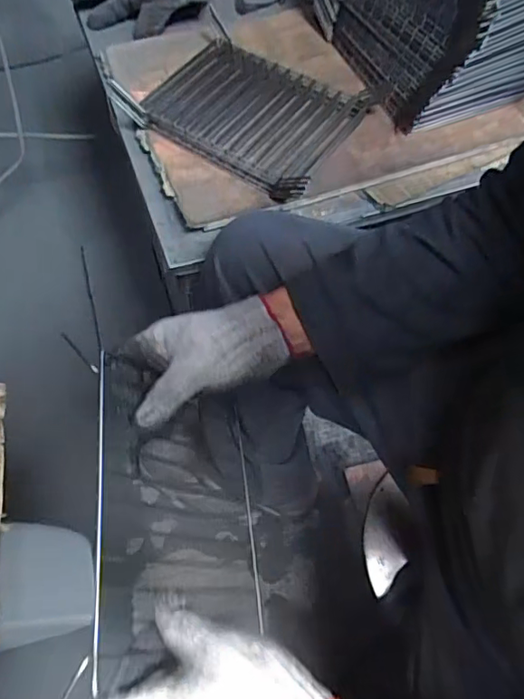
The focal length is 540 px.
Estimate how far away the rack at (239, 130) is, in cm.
72.0
